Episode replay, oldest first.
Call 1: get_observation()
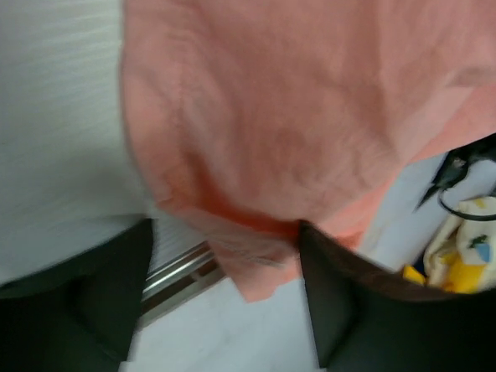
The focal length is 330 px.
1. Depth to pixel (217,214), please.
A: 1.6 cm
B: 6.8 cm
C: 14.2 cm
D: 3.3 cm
C
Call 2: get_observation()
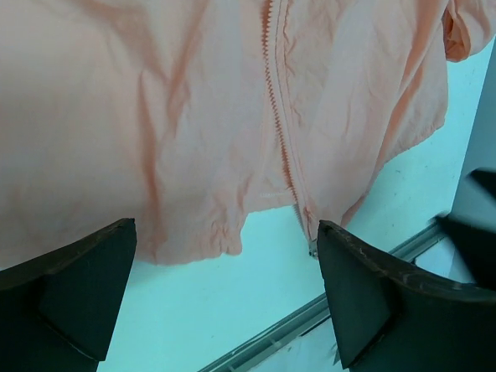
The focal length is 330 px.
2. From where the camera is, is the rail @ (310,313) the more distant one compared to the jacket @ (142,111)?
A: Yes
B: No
A
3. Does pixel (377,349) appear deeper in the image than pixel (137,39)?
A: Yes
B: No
B
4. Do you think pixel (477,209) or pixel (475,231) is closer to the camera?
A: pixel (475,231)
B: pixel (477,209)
A
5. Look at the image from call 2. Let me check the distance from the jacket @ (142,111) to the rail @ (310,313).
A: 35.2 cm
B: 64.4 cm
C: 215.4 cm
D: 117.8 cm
A
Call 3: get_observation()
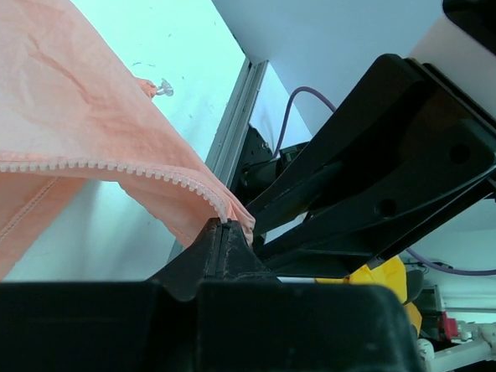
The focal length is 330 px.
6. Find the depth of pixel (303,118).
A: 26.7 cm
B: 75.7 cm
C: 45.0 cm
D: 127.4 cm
B
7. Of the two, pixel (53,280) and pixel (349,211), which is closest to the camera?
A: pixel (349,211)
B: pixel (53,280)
A
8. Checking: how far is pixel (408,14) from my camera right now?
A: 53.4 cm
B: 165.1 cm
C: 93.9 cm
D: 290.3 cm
A
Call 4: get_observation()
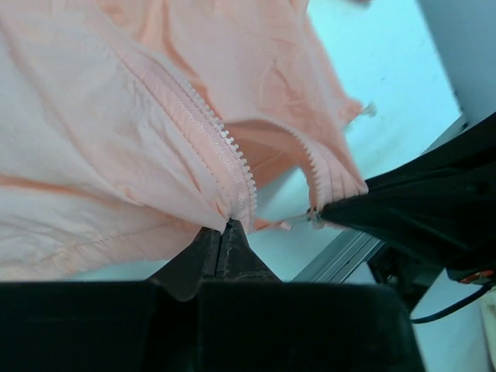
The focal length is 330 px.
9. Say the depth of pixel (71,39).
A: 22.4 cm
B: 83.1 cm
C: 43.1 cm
A
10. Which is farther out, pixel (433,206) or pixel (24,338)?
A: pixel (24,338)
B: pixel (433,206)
B
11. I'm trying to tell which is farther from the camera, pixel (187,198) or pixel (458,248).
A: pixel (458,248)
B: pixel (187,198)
A
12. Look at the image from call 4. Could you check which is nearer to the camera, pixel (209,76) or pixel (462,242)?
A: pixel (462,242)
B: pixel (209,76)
A
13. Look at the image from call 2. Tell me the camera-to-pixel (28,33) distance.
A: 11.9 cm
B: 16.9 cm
B
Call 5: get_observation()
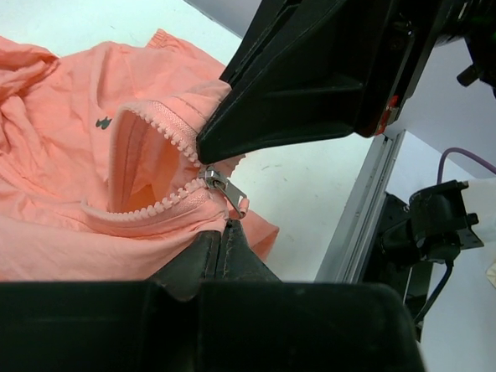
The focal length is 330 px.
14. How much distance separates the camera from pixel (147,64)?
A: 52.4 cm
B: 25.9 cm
A
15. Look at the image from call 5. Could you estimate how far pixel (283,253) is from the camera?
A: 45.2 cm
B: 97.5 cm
A
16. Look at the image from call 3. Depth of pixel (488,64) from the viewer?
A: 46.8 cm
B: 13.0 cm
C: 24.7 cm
B
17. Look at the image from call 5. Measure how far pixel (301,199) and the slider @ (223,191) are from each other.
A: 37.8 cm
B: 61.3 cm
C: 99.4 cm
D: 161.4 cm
A
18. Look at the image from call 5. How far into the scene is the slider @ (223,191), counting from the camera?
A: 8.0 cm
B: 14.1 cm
B
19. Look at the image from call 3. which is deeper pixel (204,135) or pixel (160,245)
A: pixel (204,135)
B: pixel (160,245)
A
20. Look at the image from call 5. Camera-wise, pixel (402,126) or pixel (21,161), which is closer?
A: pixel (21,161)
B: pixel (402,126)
A
